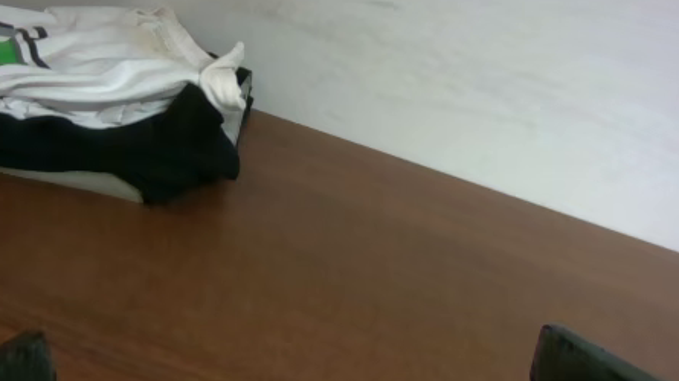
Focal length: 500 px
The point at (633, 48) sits 54.8 centimeters from the camera.
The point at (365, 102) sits 61.1 centimeters from the camera.
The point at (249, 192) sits 45.9 centimeters from the camera.
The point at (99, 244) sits 33.9 centimeters from the camera.
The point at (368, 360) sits 33.4 centimeters from the camera.
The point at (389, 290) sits 40.4 centimeters from the camera.
